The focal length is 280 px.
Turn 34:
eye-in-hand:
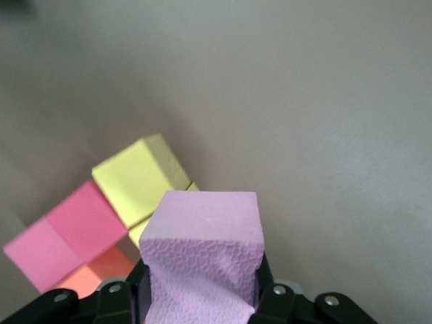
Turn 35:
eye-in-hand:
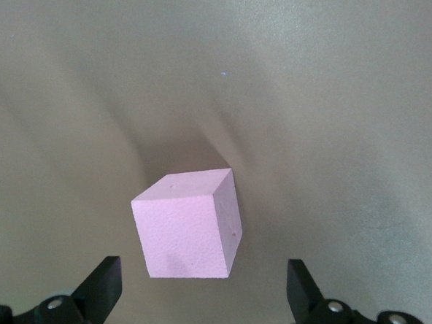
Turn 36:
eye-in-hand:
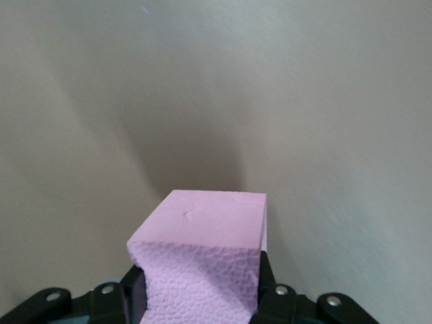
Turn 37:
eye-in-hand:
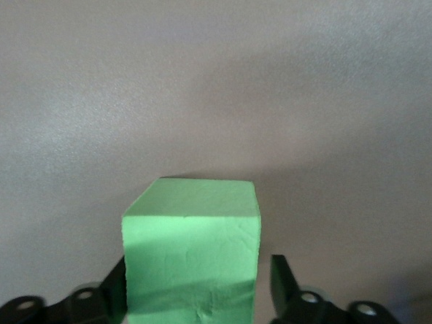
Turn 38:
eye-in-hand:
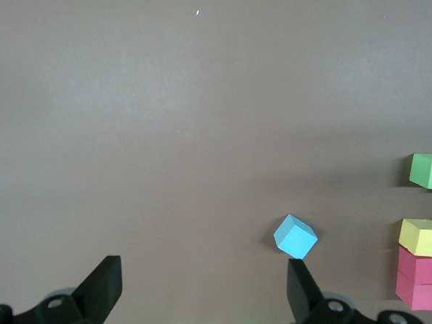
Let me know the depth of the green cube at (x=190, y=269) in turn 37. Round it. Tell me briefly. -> 12 centimetres from the camera.
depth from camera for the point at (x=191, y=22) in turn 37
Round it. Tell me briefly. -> Maybe 16 centimetres.
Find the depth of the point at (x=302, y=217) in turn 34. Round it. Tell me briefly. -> I'd say 30 centimetres.
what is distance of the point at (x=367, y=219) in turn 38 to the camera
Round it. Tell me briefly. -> Approximately 62 centimetres.
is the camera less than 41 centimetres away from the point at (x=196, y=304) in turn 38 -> no
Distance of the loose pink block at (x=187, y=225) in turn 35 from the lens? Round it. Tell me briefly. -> Maybe 19 centimetres.
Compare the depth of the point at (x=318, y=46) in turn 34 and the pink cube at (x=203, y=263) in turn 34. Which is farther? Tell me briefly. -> The point at (x=318, y=46) in turn 34.
